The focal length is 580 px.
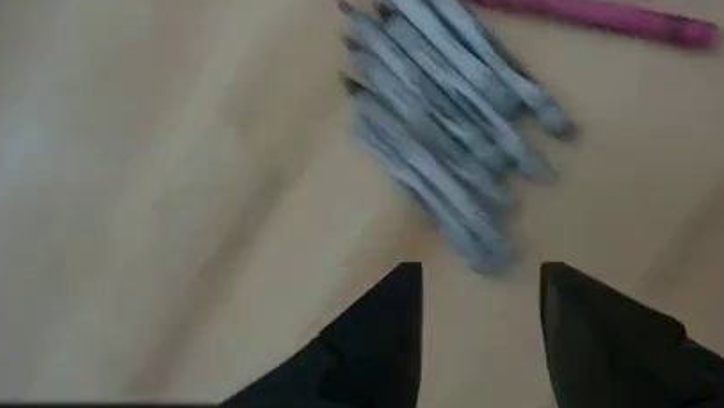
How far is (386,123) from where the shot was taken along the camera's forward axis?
22.5cm

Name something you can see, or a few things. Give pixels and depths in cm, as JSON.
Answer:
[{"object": "wooden tabletop", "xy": [132, 136], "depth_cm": 28.4}]

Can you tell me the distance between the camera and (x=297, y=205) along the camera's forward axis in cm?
24.8

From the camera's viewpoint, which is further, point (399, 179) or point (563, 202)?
point (399, 179)

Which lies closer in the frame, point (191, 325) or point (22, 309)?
point (191, 325)

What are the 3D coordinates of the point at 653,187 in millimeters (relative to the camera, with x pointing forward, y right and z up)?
(188, 101, 5)

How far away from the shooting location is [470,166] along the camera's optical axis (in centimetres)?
21.2

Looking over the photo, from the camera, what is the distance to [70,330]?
1.011 feet

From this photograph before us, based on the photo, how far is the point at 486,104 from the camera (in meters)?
0.206

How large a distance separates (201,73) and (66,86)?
0.080 metres

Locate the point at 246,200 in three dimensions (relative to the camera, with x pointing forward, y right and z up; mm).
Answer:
(259, -49, 2)

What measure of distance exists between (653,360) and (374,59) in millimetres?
183

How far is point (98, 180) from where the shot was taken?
0.294 m

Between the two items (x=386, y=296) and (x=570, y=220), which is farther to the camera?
(x=570, y=220)

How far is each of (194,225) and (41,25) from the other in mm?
132

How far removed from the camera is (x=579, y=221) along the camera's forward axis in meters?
0.199

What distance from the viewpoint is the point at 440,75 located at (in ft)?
0.696

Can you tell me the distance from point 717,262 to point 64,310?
0.297 meters
